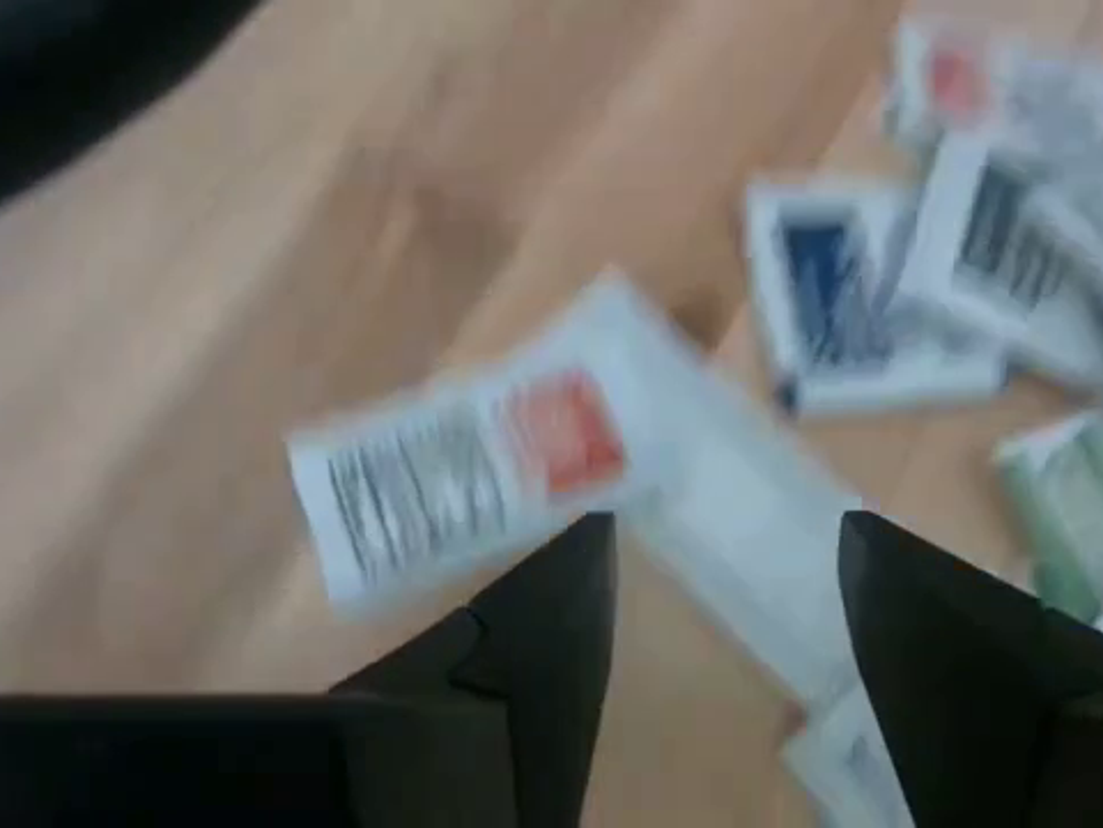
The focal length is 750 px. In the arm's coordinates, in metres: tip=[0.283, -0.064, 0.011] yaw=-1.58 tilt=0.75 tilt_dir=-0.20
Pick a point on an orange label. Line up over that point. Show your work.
Orange label: pixel (571, 447)
Going straight down, the gripper lands at: (700, 578)
Offset right in the image ~ -0.023 m
Offset up in the image ~ 0.023 m
Image right, in the arm's axes = (cos(yaw), sin(yaw)) = (cos(-1.58), sin(-1.58)) = (-0.009, -1.000)
Image up, in the arm's axes = (-sin(yaw), cos(yaw)) = (1.000, -0.009)
Move = offset right * image right + offset up * image up = -0.023 * (-0.009, -1.000) + 0.023 * (1.000, -0.009) = (0.023, 0.023) m
Target = tip + move = (0.283, -0.064) + (0.023, 0.023) = (0.306, -0.041) m
Distance to move = sqrt(0.023**2 + 0.023**2) = 0.033 m
Already lined up (within 0.02 m)? 0.033 >= 0.02, so no
